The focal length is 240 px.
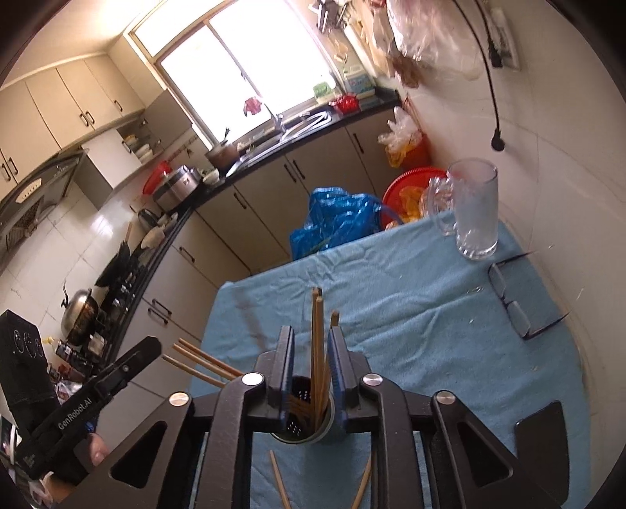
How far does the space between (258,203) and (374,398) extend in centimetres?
148.7

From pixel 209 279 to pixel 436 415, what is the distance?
60.18 inches

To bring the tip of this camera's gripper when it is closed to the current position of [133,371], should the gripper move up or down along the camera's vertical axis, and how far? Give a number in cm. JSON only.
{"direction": "down", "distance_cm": 4.0}

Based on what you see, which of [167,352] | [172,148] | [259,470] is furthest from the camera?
[172,148]

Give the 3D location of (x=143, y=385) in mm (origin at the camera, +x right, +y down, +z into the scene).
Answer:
(-725, 503, 780)

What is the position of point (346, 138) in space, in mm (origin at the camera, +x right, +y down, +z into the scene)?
(201, -708, 1133)

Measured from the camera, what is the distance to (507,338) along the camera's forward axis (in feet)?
0.77

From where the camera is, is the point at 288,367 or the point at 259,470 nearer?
the point at 288,367

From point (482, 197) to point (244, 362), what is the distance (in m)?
0.49

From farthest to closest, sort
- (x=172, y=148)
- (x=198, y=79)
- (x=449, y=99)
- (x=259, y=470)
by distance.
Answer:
1. (x=172, y=148)
2. (x=198, y=79)
3. (x=449, y=99)
4. (x=259, y=470)

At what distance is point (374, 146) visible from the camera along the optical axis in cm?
115.0

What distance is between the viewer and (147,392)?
784mm

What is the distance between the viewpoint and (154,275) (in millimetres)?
1044

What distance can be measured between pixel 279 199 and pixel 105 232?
128.1 cm

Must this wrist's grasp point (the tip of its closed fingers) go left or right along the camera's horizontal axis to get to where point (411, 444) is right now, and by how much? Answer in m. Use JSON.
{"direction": "right", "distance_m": 0.025}

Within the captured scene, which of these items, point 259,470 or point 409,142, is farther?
point 409,142

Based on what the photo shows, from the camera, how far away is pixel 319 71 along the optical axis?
128.9cm

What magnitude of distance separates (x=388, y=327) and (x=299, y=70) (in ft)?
5.95

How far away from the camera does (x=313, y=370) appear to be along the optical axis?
214 millimetres

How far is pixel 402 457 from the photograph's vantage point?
4.2 centimetres

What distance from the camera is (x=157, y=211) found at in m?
1.61

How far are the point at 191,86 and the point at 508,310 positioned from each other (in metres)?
2.23

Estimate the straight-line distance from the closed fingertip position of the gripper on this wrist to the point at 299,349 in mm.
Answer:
288

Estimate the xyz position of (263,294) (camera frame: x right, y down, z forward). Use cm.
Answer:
(-10.4, 5.4, 54.1)

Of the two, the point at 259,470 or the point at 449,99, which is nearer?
the point at 259,470

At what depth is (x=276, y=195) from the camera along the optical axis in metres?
1.40

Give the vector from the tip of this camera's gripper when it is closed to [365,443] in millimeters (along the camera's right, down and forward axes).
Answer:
(72, 188, 119)
